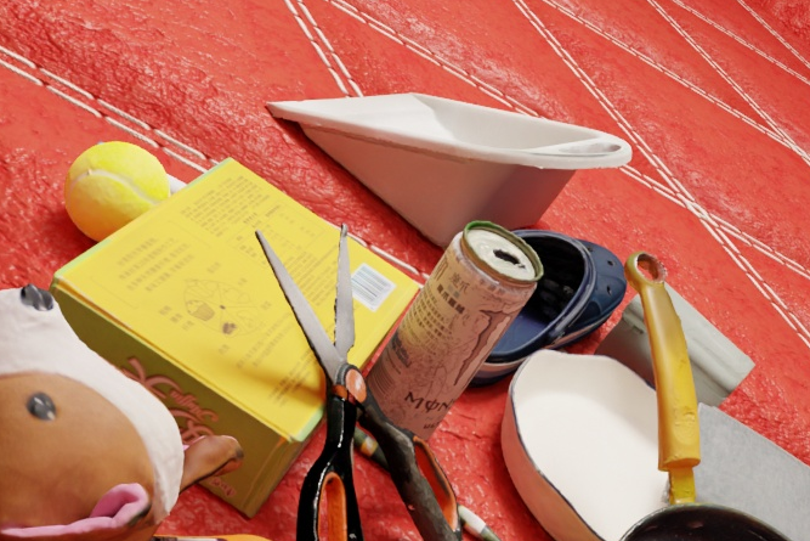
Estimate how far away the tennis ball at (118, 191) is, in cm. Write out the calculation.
Endpoints: (67, 213), (156, 157)
Real size ≈ 6.7 cm
Size in the image = sqrt((156 - 67)^2 + (213 - 157)^2) = 105 px
Focal length ≈ 1110 px
Depth = focal length * real size / size in the image = 1110 * 6.7 / 105 = 70.8 cm
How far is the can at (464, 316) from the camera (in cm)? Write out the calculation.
Endpoints: (516, 235), (387, 417)
Real size ≈ 14.0 cm
Size in the image = sqrt((516 - 387)^2 + (417 - 235)^2) = 223 px
Depth = focal length * real size / size in the image = 1110 * 14.0 / 223 = 69.7 cm
